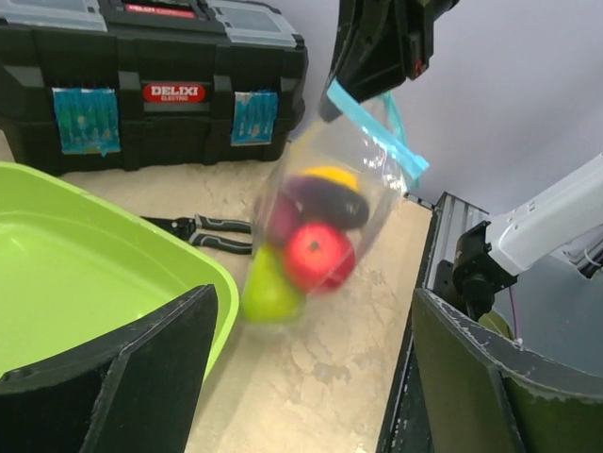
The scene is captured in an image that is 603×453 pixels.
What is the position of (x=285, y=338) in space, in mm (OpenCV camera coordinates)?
(-18, 139, 508)

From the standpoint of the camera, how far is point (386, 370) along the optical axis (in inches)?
20.10

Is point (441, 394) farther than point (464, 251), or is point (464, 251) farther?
point (464, 251)

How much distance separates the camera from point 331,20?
26.93 inches

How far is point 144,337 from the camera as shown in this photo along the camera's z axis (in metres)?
0.10

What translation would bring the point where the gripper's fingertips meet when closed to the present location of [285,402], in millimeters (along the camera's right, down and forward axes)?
(-21, 171, 306)

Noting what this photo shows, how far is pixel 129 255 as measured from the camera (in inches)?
19.85

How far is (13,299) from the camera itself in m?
0.46

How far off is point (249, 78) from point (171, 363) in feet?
1.79

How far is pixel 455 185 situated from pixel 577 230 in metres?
0.39

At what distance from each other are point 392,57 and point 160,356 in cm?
31.5

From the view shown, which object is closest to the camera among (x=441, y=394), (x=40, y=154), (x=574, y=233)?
(x=441, y=394)

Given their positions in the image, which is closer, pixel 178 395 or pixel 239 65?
pixel 178 395

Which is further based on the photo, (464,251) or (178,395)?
(464,251)

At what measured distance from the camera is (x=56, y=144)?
532 millimetres

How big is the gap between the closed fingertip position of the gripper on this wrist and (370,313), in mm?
438

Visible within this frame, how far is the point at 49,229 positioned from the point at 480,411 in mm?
563

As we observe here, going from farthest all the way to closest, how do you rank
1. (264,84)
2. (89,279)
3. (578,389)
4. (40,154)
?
(264,84) → (40,154) → (89,279) → (578,389)

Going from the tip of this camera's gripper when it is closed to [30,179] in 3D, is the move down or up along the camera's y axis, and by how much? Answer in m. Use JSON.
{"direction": "up", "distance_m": 0.078}

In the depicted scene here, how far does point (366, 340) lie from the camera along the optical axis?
1.755 feet

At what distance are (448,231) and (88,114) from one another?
0.59 metres

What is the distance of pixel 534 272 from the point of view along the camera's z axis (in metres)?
0.70

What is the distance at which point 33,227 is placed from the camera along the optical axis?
52.2cm

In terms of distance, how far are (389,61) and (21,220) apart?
1.546 feet

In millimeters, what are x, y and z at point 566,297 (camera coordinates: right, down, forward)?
(468, 125, 676)

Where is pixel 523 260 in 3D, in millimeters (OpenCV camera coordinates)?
(259, 40, 454)

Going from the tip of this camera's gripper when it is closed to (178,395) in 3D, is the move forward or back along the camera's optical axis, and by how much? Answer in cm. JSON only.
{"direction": "back", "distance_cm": 3.5}
